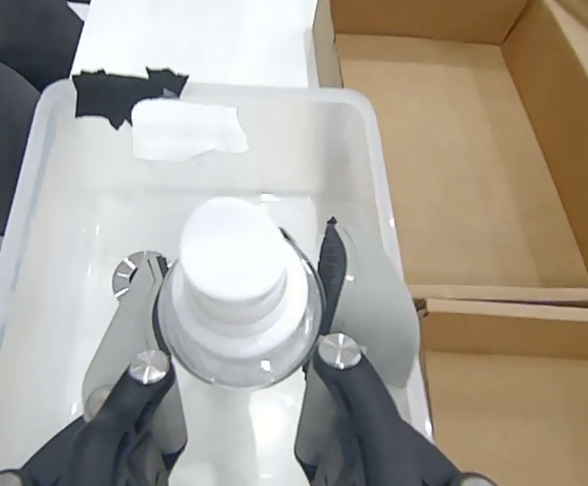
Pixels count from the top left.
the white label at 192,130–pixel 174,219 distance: 0.074 metres
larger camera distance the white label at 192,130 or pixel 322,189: Pixel 322,189
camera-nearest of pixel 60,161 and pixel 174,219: Pixel 60,161
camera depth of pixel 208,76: 0.391 metres
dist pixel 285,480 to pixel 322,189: 0.206 metres
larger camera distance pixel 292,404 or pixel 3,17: Pixel 3,17
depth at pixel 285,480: 0.246 metres
